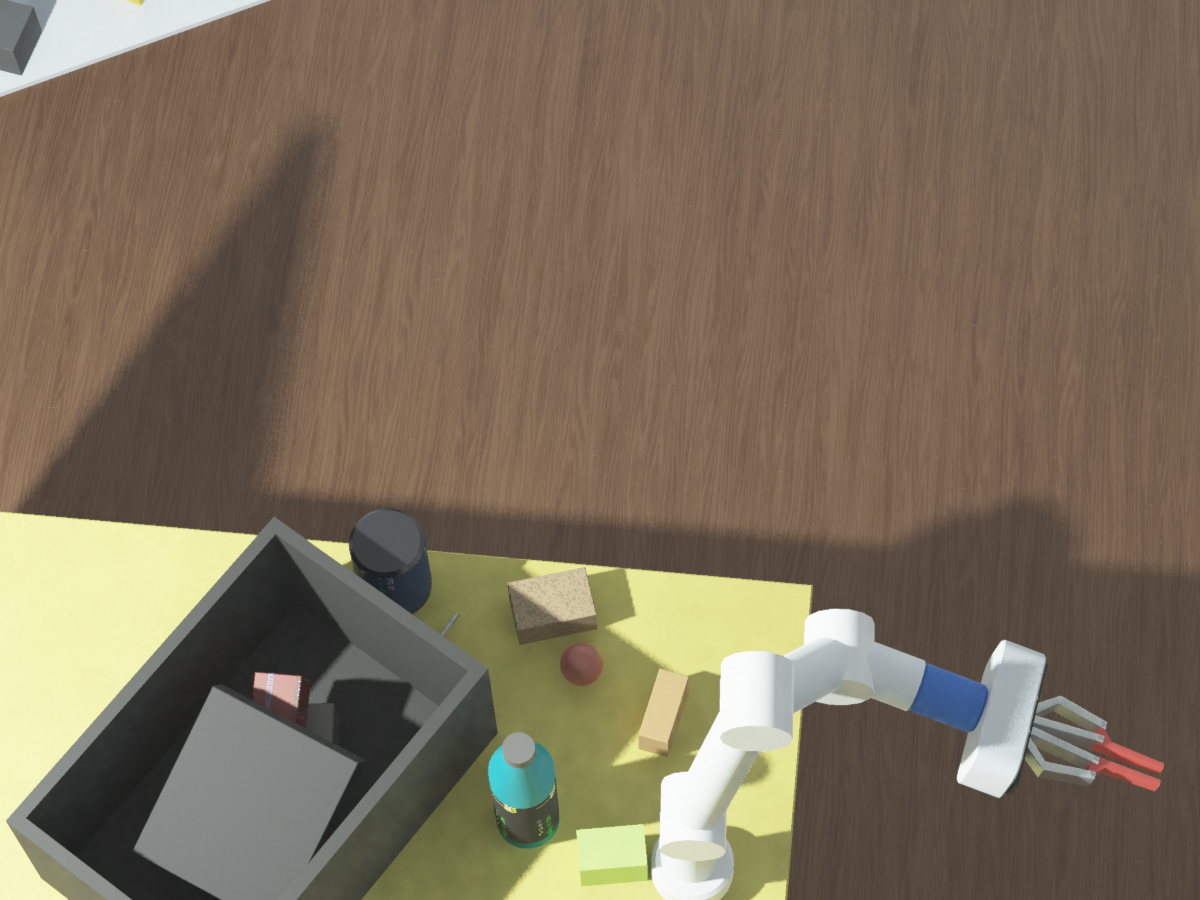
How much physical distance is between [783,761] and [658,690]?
0.461 feet

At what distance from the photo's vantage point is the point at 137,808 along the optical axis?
285.2 cm

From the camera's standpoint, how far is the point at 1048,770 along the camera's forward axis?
98.41 inches

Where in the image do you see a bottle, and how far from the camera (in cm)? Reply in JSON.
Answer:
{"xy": [524, 792], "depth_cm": 269.9}

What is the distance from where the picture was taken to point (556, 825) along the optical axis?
2.825m

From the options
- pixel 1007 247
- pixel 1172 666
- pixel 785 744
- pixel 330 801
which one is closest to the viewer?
pixel 785 744

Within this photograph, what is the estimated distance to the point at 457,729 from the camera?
9.045ft

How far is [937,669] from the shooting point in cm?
251.7

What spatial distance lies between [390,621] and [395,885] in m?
0.259

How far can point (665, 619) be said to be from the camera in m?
2.931

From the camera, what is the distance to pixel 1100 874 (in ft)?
11.525

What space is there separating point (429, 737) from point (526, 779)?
97 millimetres

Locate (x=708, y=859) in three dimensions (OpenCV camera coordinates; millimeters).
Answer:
(99, 373, 2678)

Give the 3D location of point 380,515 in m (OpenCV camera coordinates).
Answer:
(-0.214, 0.064, 2.866)

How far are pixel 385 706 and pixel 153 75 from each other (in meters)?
1.440

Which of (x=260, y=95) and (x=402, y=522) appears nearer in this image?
(x=402, y=522)

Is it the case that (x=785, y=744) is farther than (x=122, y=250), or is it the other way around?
(x=122, y=250)

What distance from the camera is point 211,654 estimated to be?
2830 millimetres
